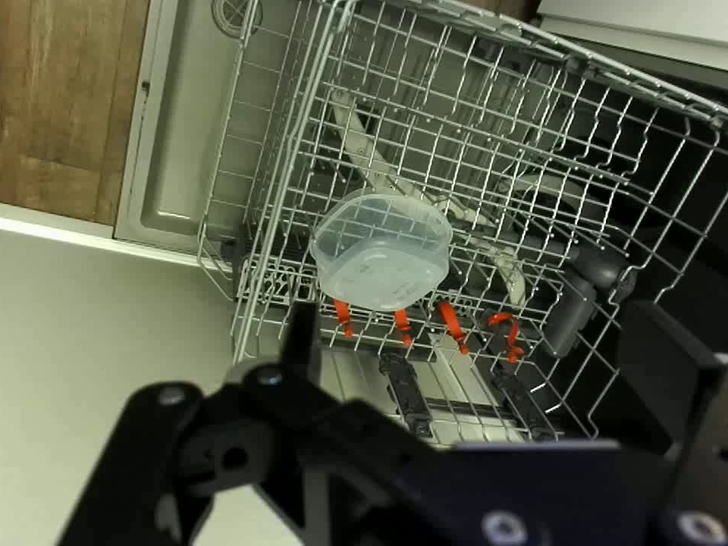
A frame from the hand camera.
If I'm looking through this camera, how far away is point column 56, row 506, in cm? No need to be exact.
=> about 64 cm
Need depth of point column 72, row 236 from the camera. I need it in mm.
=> about 1141 mm
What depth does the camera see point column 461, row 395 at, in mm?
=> about 883 mm
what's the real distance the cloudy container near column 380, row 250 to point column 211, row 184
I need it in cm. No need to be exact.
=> about 56 cm
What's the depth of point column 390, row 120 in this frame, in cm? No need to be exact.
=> about 70 cm
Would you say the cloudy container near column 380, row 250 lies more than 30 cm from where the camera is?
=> yep
